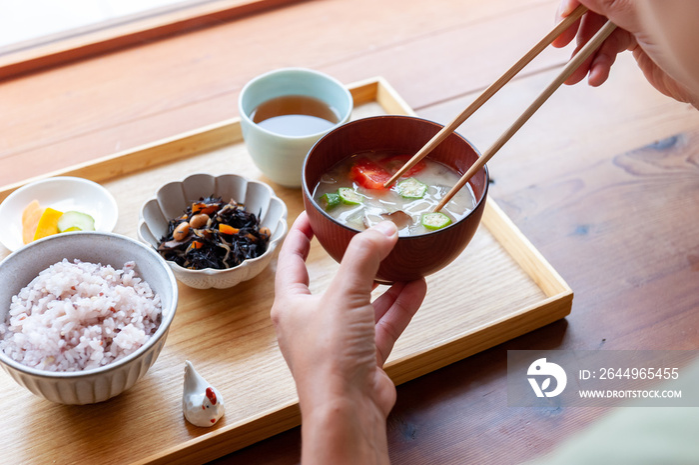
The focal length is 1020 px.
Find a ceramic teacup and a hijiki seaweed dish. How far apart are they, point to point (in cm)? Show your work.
Ceramic teacup: pixel (281, 144), depth ≈ 72.6 cm
Hijiki seaweed dish: pixel (214, 235), depth ≈ 69.3 cm
Difference in the image plane ≈ 7.7 cm
Depth difference = 72.6 - 69.3 = 3.3 cm
Total distance = √(difference in the image plane² + depth difference²) = √(7.7² + 3.3²) = 8.4 cm
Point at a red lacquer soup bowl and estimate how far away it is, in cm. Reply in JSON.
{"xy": [407, 143], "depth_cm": 63.7}
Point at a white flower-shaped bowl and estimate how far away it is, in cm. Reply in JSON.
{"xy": [228, 191], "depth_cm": 74.4}
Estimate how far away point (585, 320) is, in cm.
69.3
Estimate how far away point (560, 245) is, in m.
0.74
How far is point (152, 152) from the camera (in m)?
0.78
